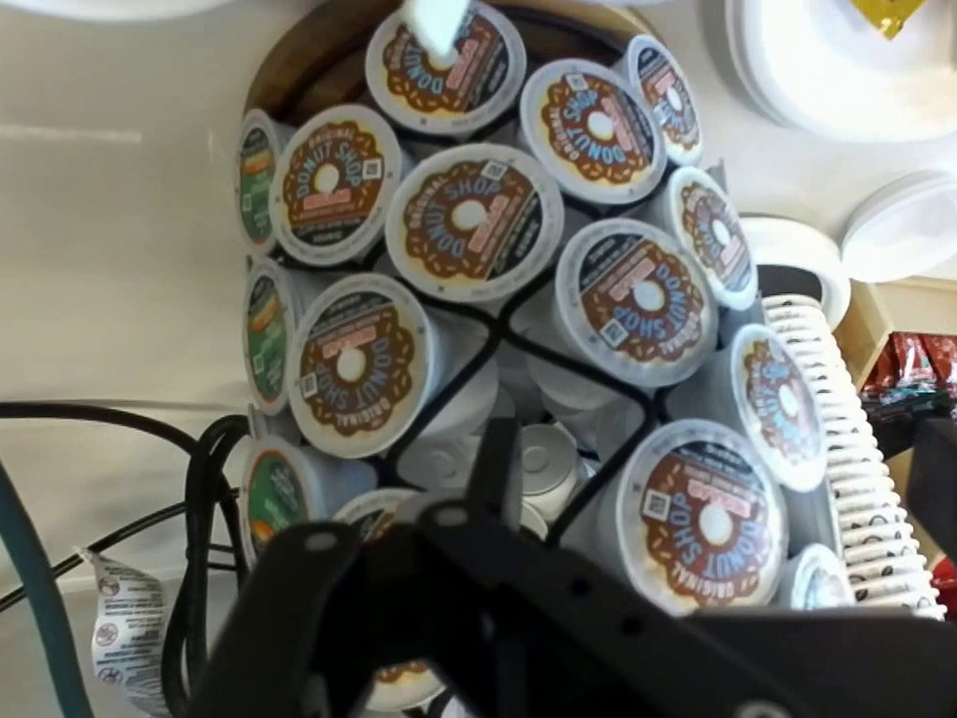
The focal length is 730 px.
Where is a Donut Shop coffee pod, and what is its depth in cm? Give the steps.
Position in the image: (476, 207)
Endpoints: (386, 223), (562, 223)
Span in pixels = 562 - 386 = 176 px
Actual span ≈ 4.7 cm
Distance = focal length * actual span / span in pixels = 730 * 4.7 / 176 = 19.5 cm
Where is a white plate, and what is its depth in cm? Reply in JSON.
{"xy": [865, 88], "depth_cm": 34.1}
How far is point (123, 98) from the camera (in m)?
0.272
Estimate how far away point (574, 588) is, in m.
0.091
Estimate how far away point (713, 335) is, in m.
0.196
